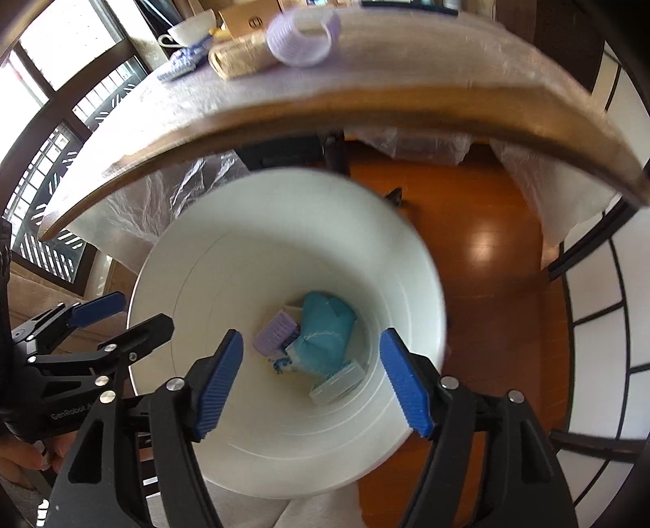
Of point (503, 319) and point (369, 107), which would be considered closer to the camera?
point (369, 107)

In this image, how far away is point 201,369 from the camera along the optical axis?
0.255 feet

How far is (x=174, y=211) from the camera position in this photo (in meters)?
0.613

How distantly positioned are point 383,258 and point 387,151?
514mm

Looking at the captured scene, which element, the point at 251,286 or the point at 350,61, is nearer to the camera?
the point at 350,61

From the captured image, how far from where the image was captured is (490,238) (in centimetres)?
83.6

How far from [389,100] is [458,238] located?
37.58 inches

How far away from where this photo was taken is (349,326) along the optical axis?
38.0 centimetres

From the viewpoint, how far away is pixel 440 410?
0.063m

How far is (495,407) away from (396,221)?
13.8cm

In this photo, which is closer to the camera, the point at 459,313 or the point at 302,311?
the point at 302,311

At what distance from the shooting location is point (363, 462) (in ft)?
0.418

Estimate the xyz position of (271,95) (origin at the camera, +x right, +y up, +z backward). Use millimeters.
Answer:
(-22, 96, -108)

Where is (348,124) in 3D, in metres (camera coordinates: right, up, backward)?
(0.017, 0.070, -0.101)

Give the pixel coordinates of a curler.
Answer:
(302, 37)

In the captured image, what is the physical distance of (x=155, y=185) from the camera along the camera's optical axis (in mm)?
501

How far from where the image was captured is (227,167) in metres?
0.590

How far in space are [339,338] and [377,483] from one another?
71.1cm
